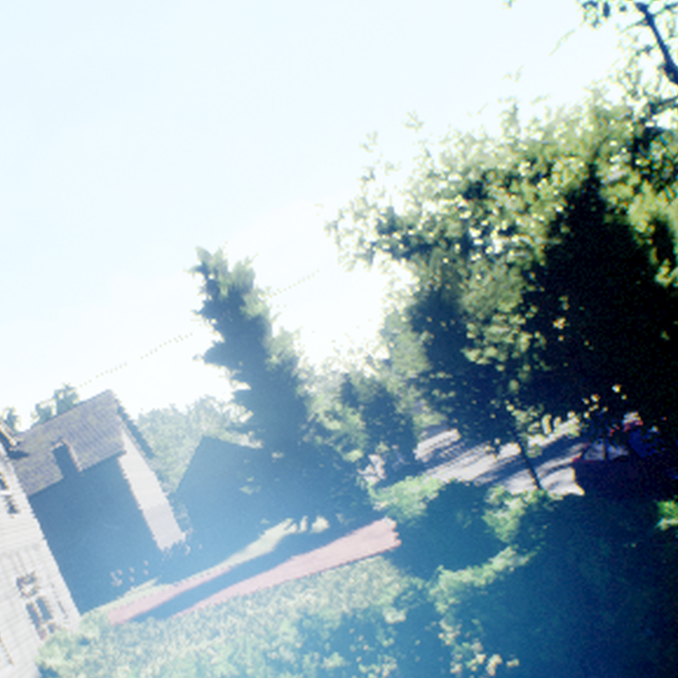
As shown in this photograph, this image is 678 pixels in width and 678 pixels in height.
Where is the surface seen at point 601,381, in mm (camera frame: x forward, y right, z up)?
(13005, 4017, -818)

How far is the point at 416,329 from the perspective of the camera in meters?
20.1

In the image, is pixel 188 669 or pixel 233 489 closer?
pixel 188 669

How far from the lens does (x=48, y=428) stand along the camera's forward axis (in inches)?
1736

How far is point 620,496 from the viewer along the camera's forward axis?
1680 centimetres

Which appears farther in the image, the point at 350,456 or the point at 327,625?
the point at 350,456

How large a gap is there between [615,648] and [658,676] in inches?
18.9

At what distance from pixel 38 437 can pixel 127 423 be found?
20.1 ft

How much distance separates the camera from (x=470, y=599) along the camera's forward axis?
9284 mm

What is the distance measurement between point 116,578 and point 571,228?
30.8 meters

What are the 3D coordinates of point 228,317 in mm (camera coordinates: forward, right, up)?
(36206, -5423, 834)

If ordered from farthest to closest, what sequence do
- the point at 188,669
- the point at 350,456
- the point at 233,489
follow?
1. the point at 233,489
2. the point at 350,456
3. the point at 188,669

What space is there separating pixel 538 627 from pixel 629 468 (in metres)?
7.38

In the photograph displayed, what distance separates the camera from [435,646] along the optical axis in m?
9.20

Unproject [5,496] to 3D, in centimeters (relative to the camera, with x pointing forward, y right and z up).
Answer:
(2120, -1021, -476)

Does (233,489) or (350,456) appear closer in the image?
(350,456)

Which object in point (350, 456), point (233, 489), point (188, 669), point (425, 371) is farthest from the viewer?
point (233, 489)

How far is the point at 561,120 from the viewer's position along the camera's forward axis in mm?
36025

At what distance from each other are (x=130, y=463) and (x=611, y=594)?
1490 inches

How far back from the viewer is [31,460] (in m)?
41.7

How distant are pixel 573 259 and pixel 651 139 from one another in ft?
102

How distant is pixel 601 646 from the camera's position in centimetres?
877

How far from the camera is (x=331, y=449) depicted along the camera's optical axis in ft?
111
